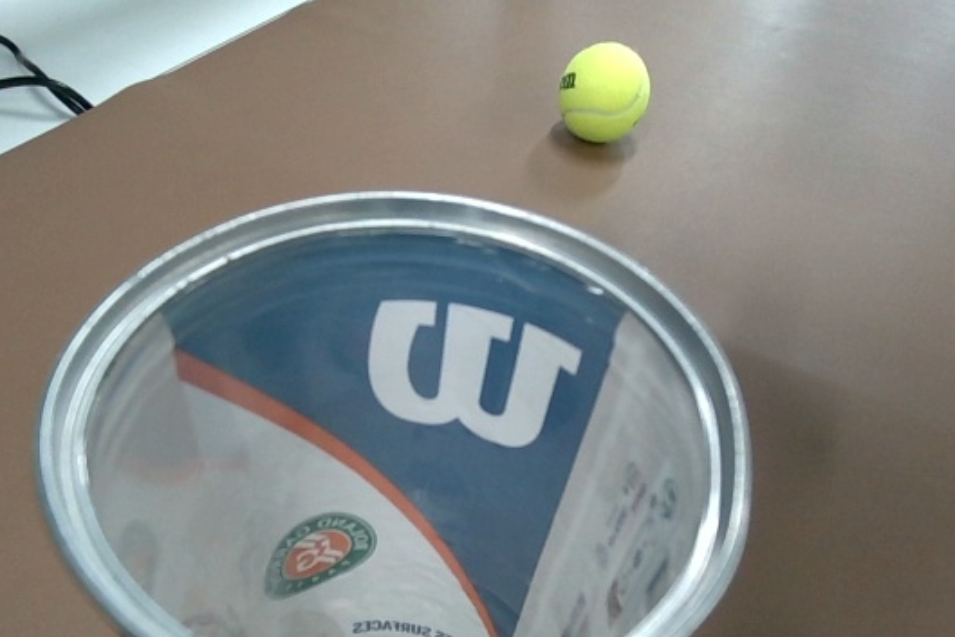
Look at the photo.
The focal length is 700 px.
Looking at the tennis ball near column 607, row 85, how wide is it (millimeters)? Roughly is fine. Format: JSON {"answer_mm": 62}
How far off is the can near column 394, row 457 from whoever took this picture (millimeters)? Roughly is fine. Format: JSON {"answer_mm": 160}
